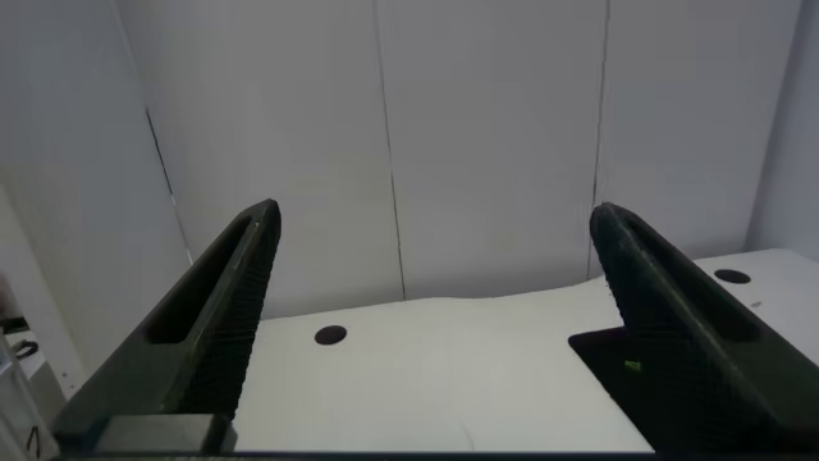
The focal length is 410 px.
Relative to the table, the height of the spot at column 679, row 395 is 0.38 m.
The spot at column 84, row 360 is 0.20 m above the table.
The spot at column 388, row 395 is 0.00 m above the table.
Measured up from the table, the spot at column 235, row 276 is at 0.41 m.
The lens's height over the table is 0.45 m.
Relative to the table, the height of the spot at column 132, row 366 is 0.41 m.
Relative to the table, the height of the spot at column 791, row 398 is 0.40 m.
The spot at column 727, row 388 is 0.39 m above the table.
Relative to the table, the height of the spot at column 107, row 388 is 0.40 m.
